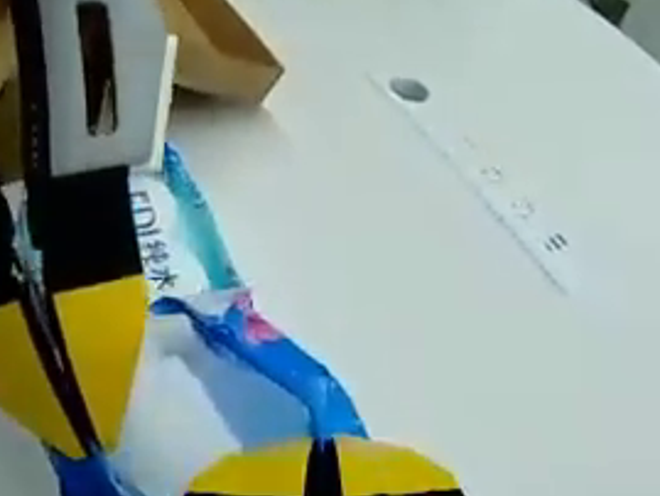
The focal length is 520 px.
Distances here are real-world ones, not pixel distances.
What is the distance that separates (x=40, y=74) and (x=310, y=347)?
248mm

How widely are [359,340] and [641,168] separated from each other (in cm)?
41.6

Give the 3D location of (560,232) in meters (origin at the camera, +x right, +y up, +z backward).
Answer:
(0.200, 0.012, -0.418)

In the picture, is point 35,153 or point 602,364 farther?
point 602,364

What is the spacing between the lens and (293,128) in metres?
0.43

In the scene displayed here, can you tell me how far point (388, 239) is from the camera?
37.6 centimetres

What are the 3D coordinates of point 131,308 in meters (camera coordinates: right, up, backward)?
(-0.042, -0.013, -0.104)

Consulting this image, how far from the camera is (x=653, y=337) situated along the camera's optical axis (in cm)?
36.6

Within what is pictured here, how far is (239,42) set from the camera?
440mm

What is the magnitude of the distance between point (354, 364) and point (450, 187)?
18.6 centimetres

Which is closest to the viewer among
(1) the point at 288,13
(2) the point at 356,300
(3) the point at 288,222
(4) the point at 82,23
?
(4) the point at 82,23

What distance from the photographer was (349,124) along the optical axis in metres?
0.45

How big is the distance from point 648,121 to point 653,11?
8.235 ft

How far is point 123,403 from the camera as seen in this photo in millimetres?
106

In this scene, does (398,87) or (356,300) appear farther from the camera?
(398,87)

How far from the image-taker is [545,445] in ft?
0.97

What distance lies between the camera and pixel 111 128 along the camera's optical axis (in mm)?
96
